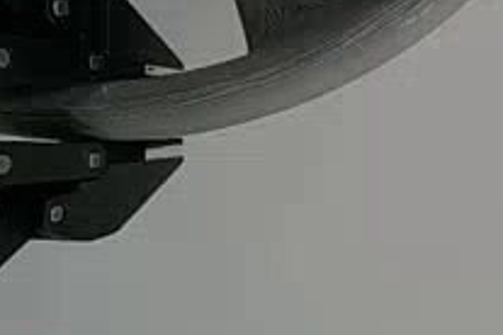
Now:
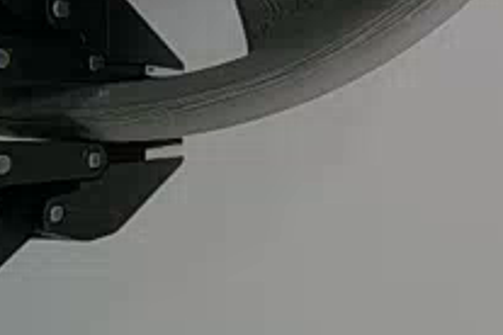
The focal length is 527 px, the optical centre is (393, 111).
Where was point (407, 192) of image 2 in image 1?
[371, 196]
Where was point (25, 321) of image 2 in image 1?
[73, 286]
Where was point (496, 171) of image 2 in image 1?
[442, 181]
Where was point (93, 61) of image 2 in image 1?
on the gripper
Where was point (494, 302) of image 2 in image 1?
[437, 284]
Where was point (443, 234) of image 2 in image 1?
[399, 229]
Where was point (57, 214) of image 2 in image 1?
on the gripper
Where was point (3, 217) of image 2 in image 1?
on the gripper
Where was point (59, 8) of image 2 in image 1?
on the gripper
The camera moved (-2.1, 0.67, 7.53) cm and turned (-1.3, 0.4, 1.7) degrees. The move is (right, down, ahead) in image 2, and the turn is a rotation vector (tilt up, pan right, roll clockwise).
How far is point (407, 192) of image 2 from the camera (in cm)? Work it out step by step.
Same point in image 1: (371, 196)
Lens distortion: small
Corrected for the turn = (371, 196) rotated by (1.3, -0.4, -1.7) degrees = (370, 184)
Shift in x = 370 − 407 = -37 px
Pixels from centre = 370 − 393 = -23 px
Depth = (focal length × move right − pixels from centre × move ahead) ÷ shift = (527 × (-2.1) − (-23) × 7.53) ÷ (-37) = (-1106.7 − (-173.19)) ÷ (-37) = -933.51 ÷ (-37) = 25.2 cm
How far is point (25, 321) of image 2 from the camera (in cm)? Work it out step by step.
Same point in image 1: (73, 286)
Lens distortion: too large to triangulate
Depth by eye ≈ 25.3 cm
